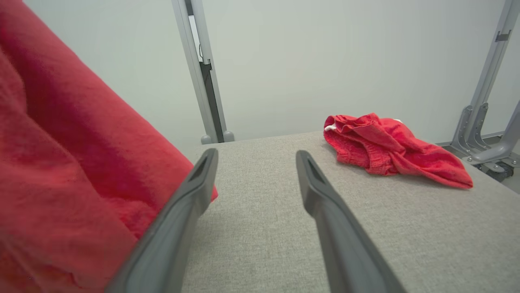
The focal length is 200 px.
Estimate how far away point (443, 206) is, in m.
0.209
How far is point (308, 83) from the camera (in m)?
0.676
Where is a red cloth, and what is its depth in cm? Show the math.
Location: (376, 145)
Opposite edges: (392, 174), (407, 127)
Size in the image = sqrt((407 - 392)^2 + (174 - 127)^2) = 49 px
Physical size: about 6.5 cm
Distance = focal length * physical size / size in the image = 200 * 6.5 / 49 = 26.5 cm
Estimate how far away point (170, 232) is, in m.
0.062
